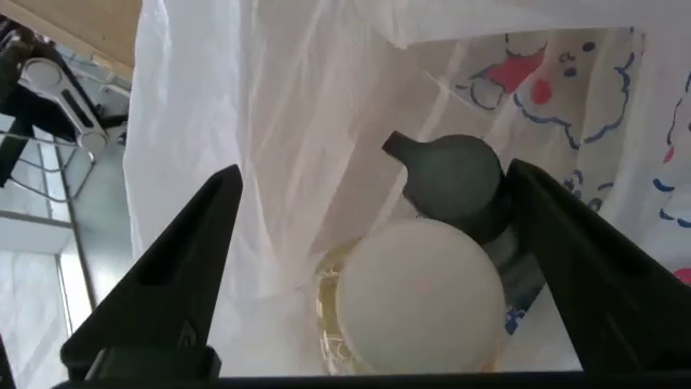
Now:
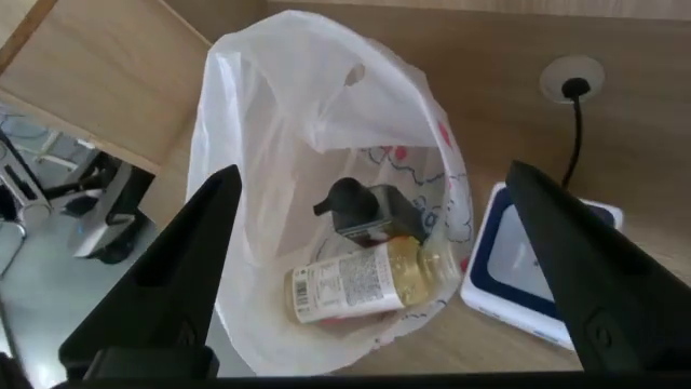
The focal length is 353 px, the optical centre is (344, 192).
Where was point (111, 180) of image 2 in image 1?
hidden
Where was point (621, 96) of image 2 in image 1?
out of view
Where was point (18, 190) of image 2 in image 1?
[76, 117]
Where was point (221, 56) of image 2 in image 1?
out of view
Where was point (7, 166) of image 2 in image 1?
[64, 92]
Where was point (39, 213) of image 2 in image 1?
[97, 141]
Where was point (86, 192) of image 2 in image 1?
hidden
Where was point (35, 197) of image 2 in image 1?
[91, 125]
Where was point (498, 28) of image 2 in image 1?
out of view
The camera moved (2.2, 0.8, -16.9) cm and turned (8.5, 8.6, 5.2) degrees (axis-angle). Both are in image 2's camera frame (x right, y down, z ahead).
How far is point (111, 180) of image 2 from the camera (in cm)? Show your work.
In image 1: hidden, so can't triangulate
Estimated depth ~ 169.1 cm
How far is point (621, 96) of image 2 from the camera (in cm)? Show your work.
In image 1: out of view, so can't triangulate
Estimated depth ~ 33.8 cm
